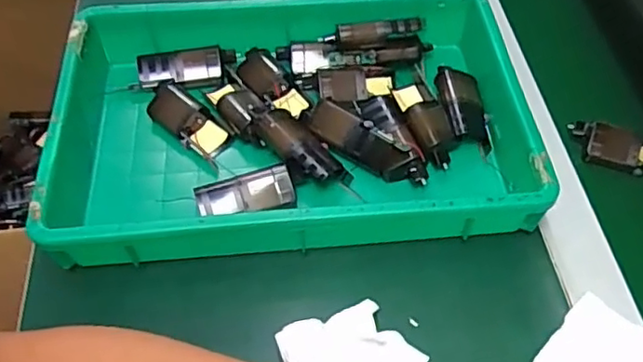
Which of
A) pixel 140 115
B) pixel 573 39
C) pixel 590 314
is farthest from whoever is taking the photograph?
pixel 573 39

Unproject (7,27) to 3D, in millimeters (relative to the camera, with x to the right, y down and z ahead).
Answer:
(-520, -255, 1031)

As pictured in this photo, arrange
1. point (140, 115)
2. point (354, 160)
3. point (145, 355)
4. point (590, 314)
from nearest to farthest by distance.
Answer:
point (145, 355) → point (590, 314) → point (354, 160) → point (140, 115)

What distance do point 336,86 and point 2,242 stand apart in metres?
0.36

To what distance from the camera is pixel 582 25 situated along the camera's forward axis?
2.765ft

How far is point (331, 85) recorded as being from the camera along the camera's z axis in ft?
1.83

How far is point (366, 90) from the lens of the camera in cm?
55.5

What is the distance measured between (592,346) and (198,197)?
31.0 centimetres

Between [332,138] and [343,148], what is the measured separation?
14 mm

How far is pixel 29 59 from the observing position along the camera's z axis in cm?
107.2

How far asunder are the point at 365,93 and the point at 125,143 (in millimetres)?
230

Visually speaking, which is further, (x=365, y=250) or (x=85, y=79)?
(x=85, y=79)

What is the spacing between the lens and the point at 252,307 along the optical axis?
0.46 meters

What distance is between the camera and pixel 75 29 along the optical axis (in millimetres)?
535

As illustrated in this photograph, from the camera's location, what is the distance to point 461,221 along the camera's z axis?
440 millimetres

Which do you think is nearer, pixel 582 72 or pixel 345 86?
pixel 345 86

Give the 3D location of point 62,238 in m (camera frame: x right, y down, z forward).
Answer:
(-0.174, 0.039, 0.414)

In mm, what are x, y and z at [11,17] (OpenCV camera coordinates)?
(-507, -268, 1016)

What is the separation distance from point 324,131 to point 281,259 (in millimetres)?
120

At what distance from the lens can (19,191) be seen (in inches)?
37.97

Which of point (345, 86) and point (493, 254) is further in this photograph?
point (345, 86)

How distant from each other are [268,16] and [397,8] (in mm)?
120

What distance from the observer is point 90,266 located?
0.46m
